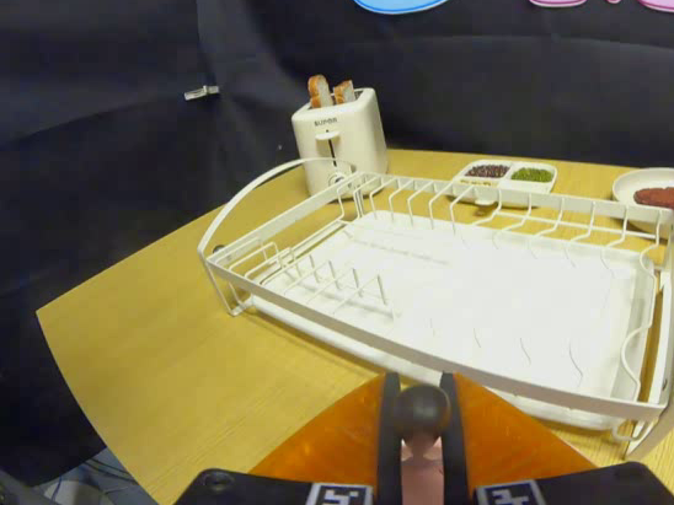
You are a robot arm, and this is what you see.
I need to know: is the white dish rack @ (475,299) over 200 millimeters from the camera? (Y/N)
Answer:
Y
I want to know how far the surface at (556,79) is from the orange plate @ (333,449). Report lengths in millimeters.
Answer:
736 millimeters
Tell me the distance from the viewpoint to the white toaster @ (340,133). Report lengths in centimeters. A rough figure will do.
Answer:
57 centimeters
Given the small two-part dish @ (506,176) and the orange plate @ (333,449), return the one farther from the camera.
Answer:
the small two-part dish
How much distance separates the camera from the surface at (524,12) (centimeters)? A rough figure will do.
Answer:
53 centimeters
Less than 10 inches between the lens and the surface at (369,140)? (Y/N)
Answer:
N
